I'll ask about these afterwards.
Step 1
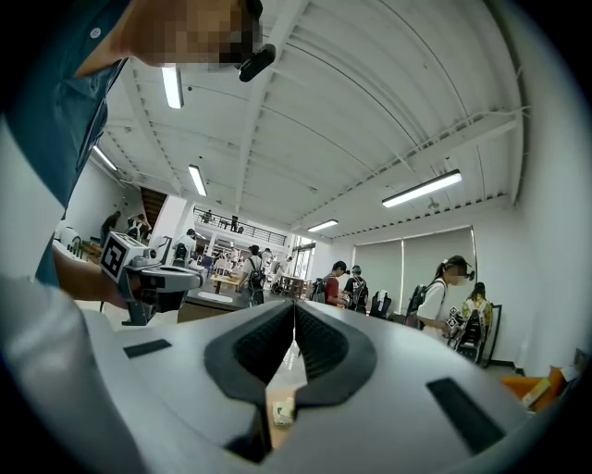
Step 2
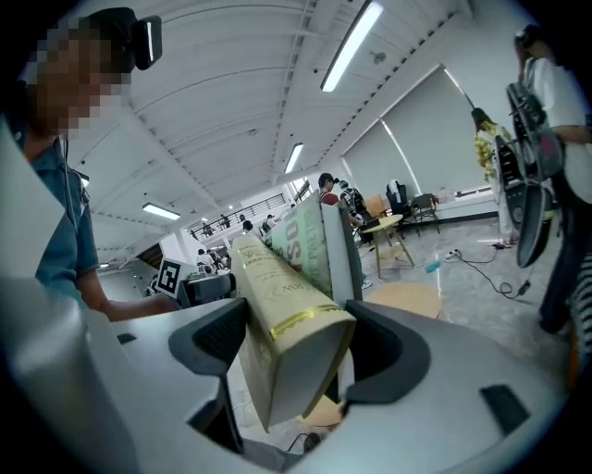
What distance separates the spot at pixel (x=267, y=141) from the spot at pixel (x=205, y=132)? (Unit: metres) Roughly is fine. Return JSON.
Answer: {"answer_m": 1.2}
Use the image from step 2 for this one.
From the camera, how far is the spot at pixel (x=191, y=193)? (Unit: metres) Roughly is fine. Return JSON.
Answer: {"answer_m": 2.7}
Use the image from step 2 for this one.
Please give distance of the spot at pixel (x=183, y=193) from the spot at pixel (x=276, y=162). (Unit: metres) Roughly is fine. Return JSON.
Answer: {"answer_m": 2.3}
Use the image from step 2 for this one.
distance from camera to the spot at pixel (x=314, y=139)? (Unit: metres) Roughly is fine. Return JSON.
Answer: {"answer_m": 3.0}
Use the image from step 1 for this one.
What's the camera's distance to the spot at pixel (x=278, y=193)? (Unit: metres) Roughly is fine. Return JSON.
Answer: {"answer_m": 3.0}
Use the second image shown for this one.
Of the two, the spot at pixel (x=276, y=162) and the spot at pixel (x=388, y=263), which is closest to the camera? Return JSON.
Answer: {"answer": "spot at pixel (x=388, y=263)"}
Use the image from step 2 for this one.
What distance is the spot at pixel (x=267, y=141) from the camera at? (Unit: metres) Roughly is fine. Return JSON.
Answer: {"answer_m": 2.4}
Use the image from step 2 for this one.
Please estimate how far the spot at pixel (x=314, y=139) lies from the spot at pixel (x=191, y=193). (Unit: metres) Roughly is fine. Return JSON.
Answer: {"answer_m": 3.2}
